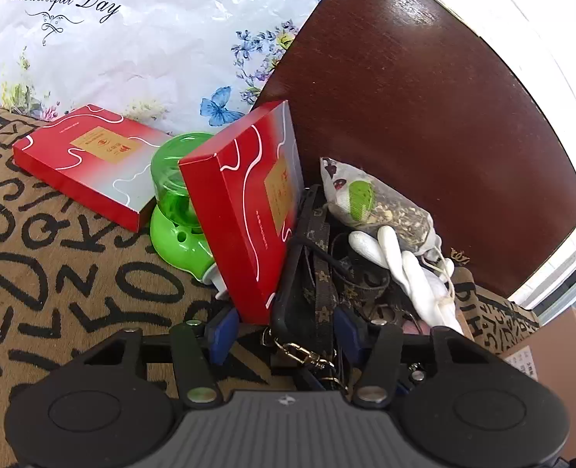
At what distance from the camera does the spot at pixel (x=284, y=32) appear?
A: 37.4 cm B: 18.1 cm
B
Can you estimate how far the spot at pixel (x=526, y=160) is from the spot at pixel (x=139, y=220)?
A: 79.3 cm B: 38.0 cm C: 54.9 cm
B
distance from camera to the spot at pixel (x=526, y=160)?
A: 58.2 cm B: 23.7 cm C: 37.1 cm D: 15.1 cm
B
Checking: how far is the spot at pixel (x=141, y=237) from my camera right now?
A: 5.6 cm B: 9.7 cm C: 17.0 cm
C
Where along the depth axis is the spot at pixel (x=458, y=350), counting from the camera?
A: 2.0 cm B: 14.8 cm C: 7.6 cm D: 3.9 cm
C
